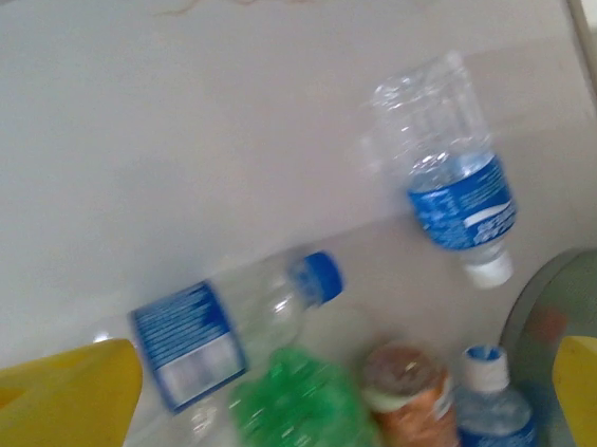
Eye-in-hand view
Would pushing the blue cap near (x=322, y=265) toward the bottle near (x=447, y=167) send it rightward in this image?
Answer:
yes
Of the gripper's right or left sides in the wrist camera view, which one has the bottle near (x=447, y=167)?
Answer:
right
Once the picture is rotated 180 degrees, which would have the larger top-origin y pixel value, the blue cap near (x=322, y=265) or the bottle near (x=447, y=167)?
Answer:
the bottle
